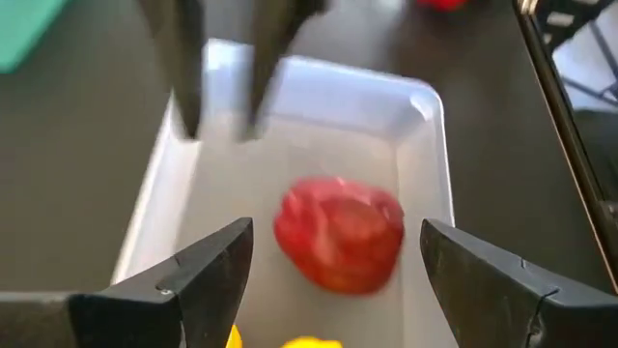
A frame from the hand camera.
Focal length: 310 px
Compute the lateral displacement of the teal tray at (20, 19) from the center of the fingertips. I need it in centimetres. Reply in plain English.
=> Close to 23.6 cm left.
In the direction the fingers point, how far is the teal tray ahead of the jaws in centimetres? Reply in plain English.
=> Roughly 17.0 cm ahead of the tips.
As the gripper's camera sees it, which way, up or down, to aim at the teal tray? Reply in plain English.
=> Should be up.
